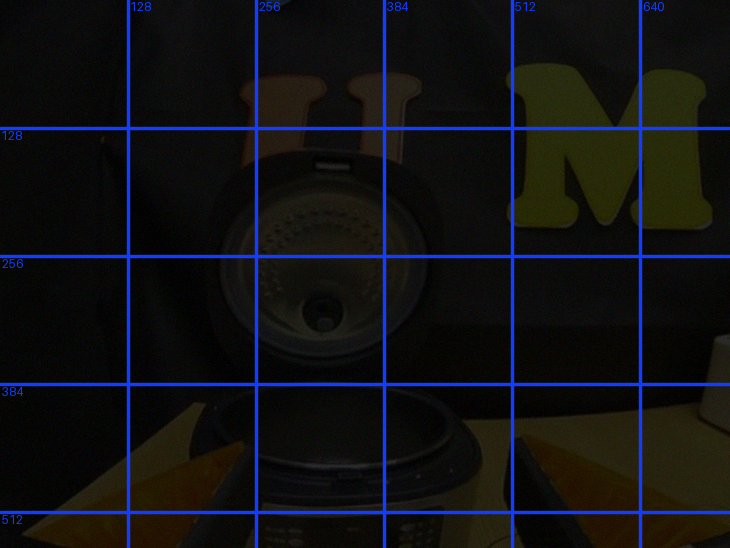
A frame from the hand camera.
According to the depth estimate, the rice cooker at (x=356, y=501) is 255mm from the camera.
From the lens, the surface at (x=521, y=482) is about 127mm away.
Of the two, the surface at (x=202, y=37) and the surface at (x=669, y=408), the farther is the surface at (x=202, y=37).
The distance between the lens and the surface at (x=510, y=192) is 705mm.
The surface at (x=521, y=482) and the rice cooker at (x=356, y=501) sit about 158mm from each other.
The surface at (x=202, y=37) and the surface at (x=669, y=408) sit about 1119mm from each other.
